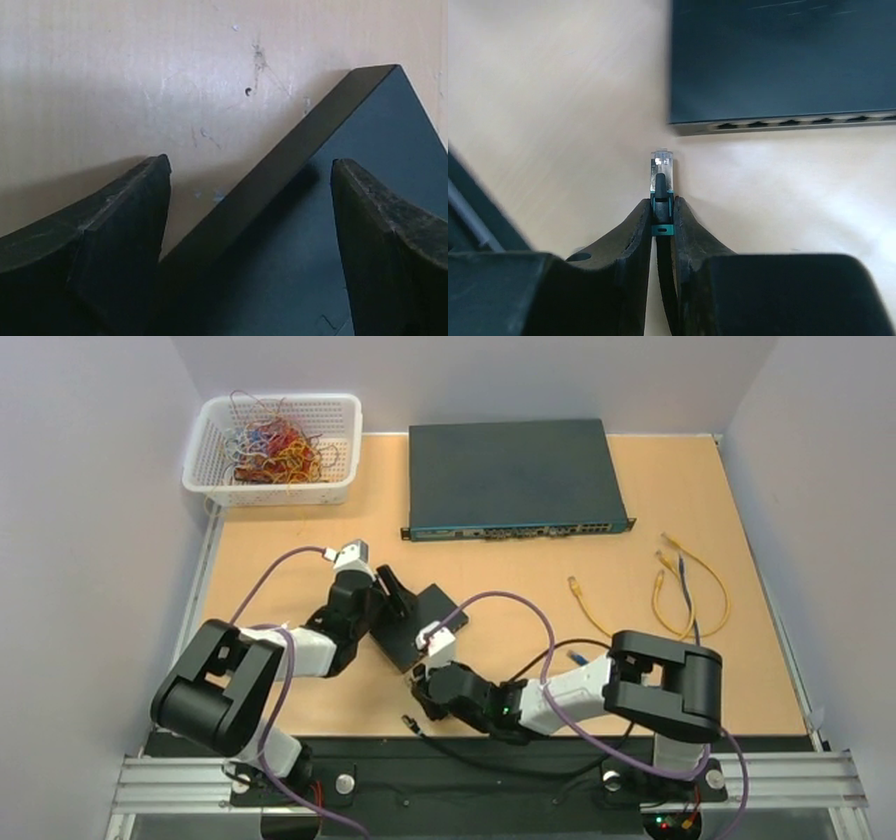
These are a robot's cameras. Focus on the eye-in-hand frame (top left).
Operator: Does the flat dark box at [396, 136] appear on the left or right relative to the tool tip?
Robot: Right
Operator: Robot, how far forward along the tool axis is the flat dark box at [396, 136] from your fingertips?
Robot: 3.0cm
